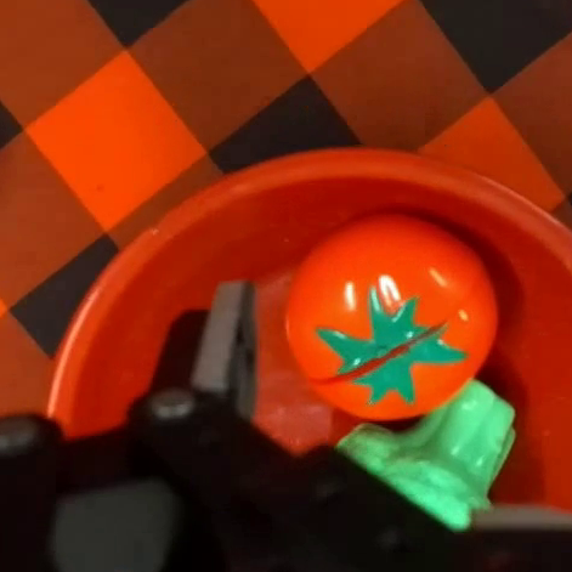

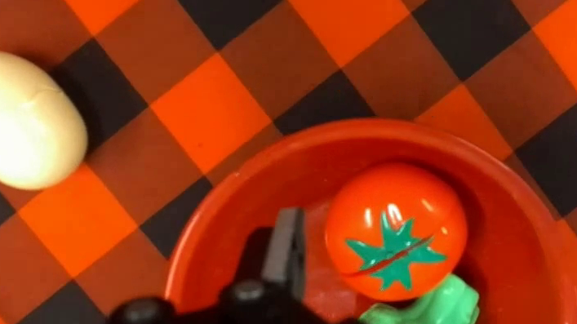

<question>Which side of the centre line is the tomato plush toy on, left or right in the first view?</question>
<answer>Right</answer>
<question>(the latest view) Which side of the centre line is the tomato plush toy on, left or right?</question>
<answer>Right</answer>
